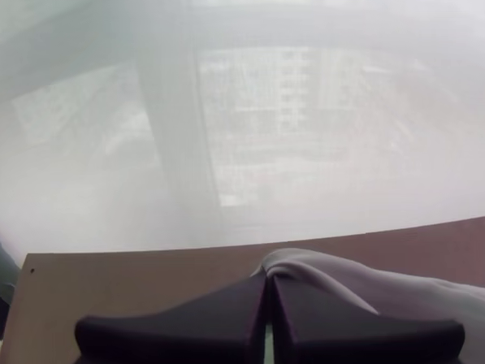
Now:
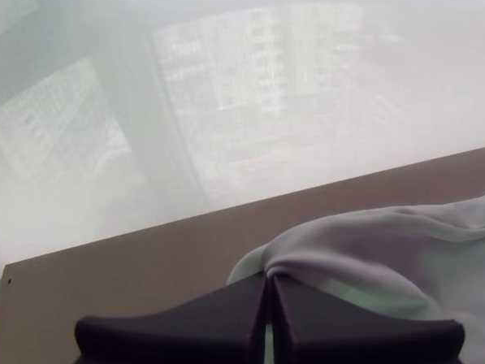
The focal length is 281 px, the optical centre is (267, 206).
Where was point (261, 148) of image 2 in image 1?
[275, 155]
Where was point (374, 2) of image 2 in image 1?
[407, 31]
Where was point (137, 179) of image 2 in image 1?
[151, 167]
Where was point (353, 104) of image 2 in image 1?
[369, 126]
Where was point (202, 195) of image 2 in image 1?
[211, 191]
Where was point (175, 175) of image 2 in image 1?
[188, 169]
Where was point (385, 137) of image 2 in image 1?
[394, 162]
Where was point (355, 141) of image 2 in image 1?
[365, 161]
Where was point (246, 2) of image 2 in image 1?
[284, 13]
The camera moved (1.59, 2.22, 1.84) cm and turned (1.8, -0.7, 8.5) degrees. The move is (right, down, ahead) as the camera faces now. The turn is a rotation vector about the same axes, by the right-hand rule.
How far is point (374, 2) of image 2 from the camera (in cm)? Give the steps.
Same point in image 1: (407, 31)
Lens distortion: too large to triangulate
Depth: about 31.9 cm
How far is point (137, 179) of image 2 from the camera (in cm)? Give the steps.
Same point in image 1: (151, 167)
Lens distortion: too large to triangulate
Depth: about 41.5 cm
